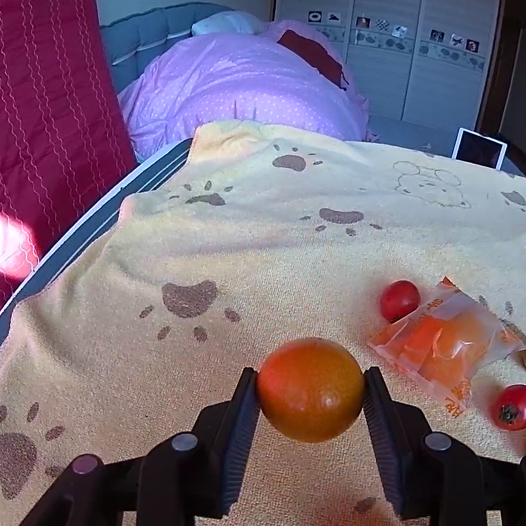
Question: Looking at this photo, what's the depth of the orange at (309, 385)? Answer in a sentence.
Answer: It's roughly 9.9 cm from the lens.

Question: From where this photo was taken, how far away is the pink duvet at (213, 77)? Tell me briefly.
Answer: 98.6 cm from the camera.

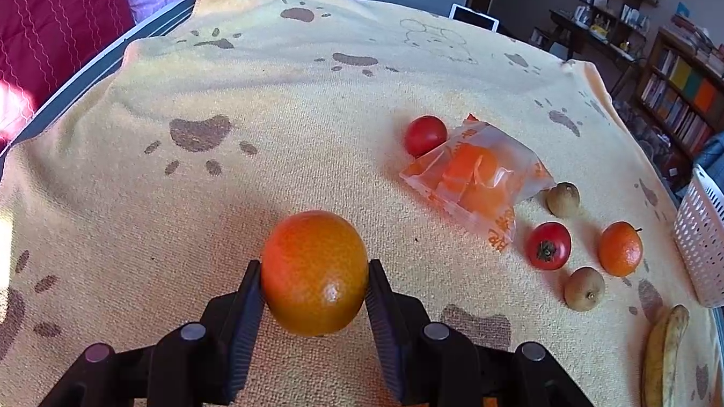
Question: Looking at this photo, what's the depth of the orange at (313, 260)? Answer in a sentence.
Answer: It's roughly 10.1 cm from the lens.

Question: From where this photo was taken, how far away is the red tomato at (426, 131)? Tell me briefly.
Answer: 20.3 cm from the camera.

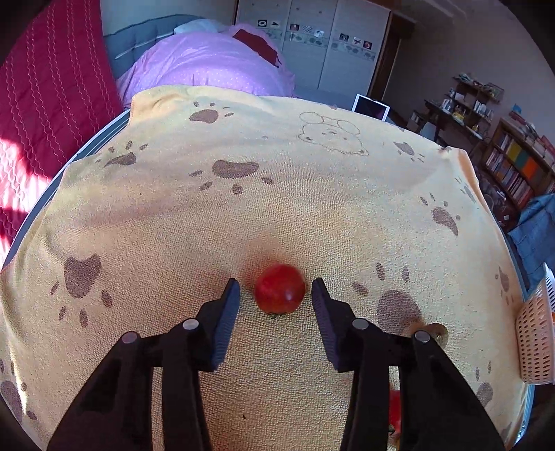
Question: Looking at this photo, what's the depth of the pink quilt at (199, 58)? Answer in a sentence.
Answer: It's roughly 68.0 cm from the lens.

Question: From where this photo was taken, how far away is the tomato at (280, 288)? Tell me briefly.
Answer: 10.9 cm from the camera.

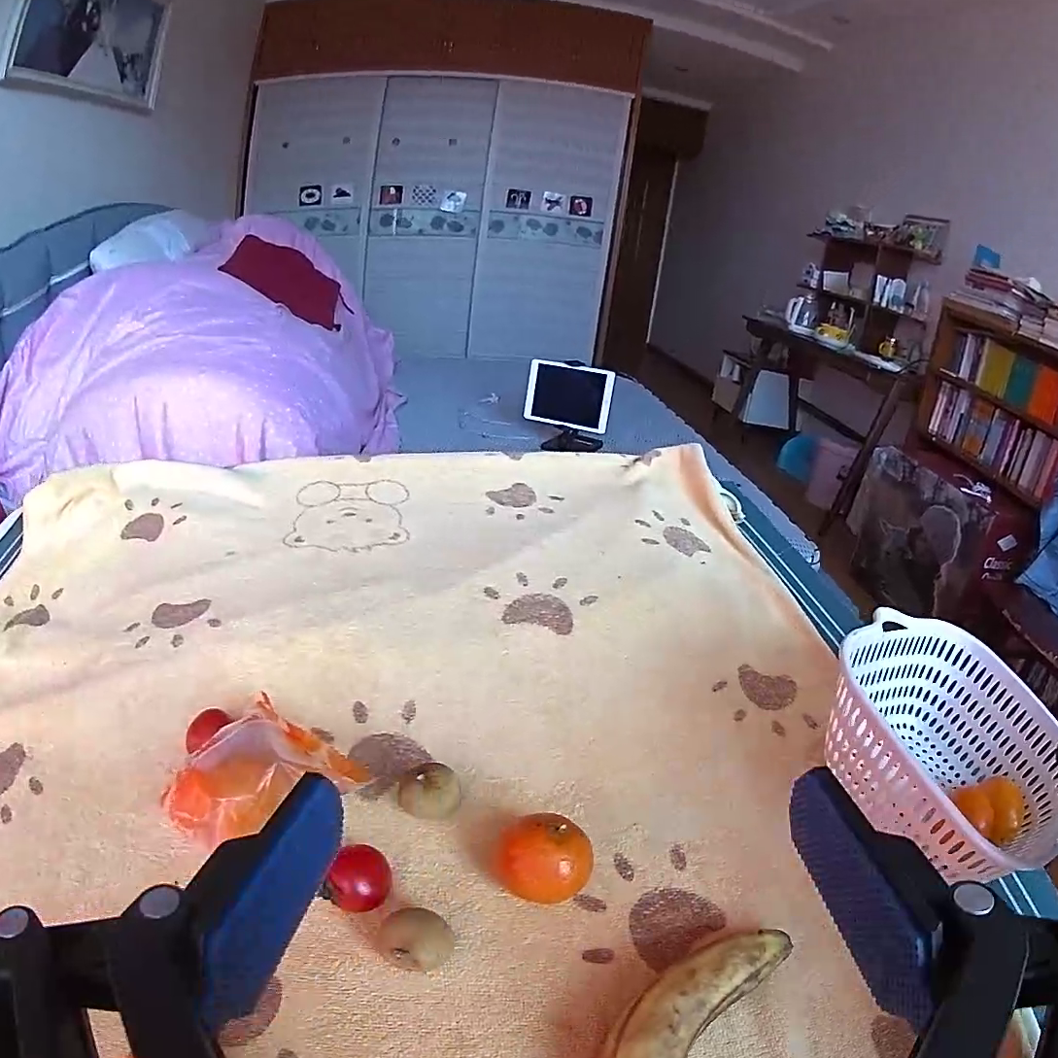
Question: Looking at this photo, what's the depth of the basket? Answer in a sentence.
Answer: It's roughly 34.8 cm from the lens.

Question: From where this photo was taken, how far away is the orange at (541, 856)? Tell me briefly.
Answer: 22.5 cm from the camera.

